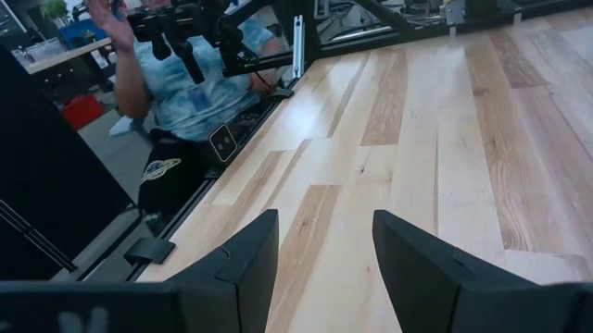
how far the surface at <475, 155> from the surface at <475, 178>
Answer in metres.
The distance is about 0.035m.
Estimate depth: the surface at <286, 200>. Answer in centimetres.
Close to 33.7cm.
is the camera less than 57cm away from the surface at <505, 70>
Yes
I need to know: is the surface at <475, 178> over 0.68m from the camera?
No
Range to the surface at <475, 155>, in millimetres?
It's about 305mm away.
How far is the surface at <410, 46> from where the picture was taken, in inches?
The camera is 24.7in from the surface at <410, 46>.
